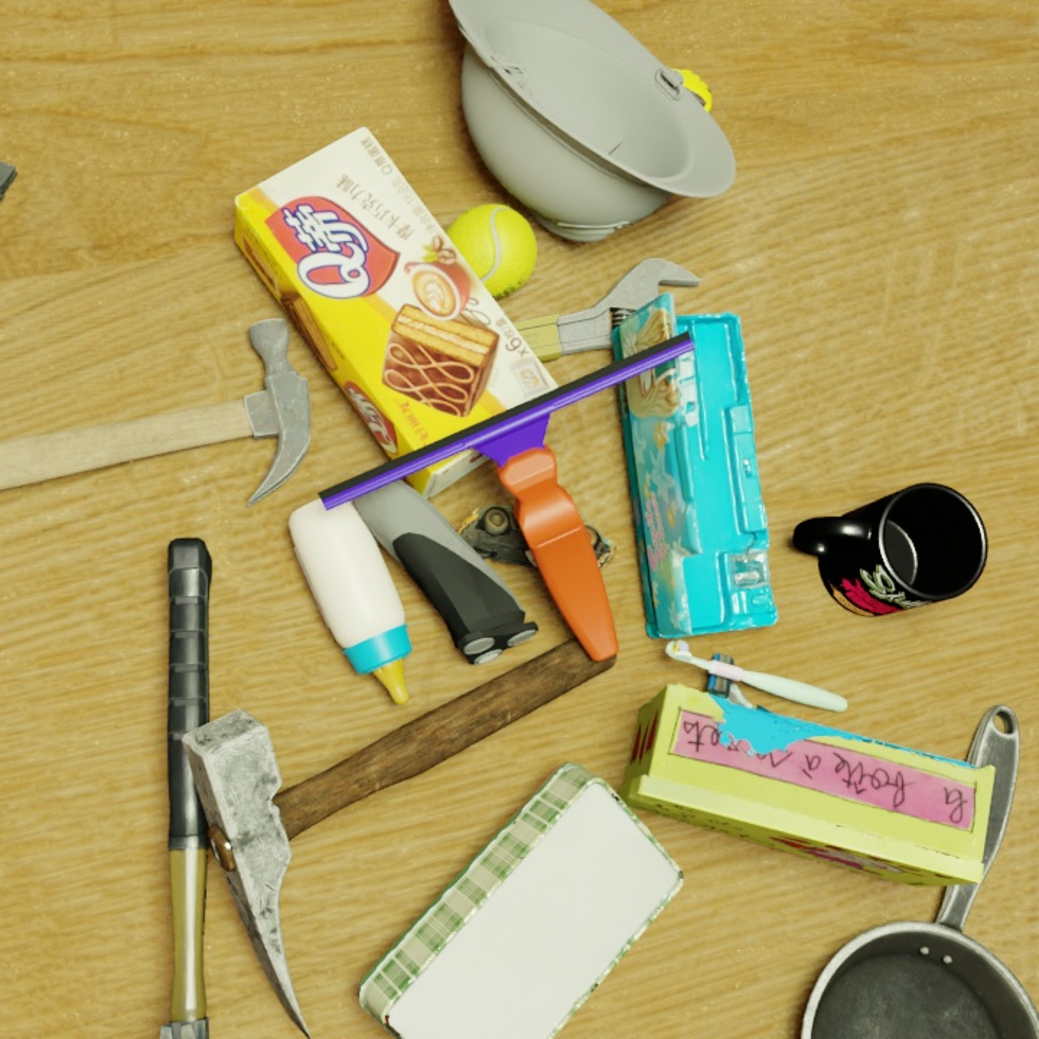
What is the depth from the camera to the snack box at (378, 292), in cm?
89.3
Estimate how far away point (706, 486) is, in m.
0.85
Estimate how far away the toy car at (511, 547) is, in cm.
91.7
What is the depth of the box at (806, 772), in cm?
87.0
